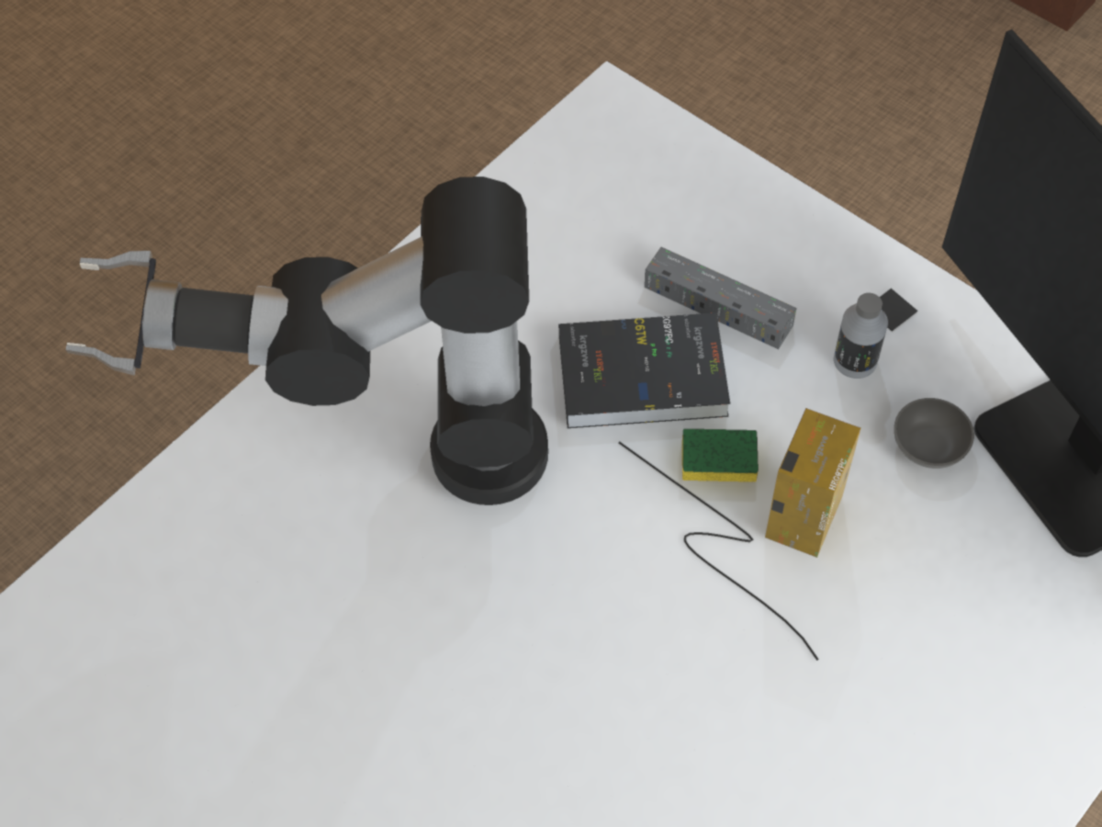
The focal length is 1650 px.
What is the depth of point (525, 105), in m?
3.247
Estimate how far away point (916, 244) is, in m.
3.049
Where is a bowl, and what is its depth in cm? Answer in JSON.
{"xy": [933, 433], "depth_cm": 203.0}
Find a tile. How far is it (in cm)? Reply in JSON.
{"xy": [896, 309], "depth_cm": 212.9}
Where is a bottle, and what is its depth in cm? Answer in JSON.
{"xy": [860, 337], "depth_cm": 200.5}
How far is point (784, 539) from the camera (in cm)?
194.5
